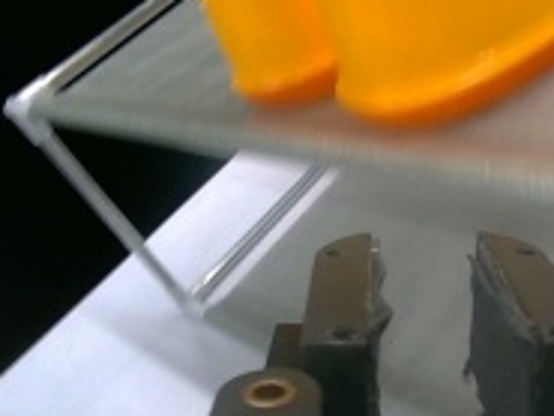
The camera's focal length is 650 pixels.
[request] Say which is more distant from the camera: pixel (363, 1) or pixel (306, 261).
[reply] Pixel (306, 261).
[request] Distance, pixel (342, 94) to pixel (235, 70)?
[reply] 5.9 centimeters.
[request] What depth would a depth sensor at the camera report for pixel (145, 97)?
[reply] 31.8 centimeters.
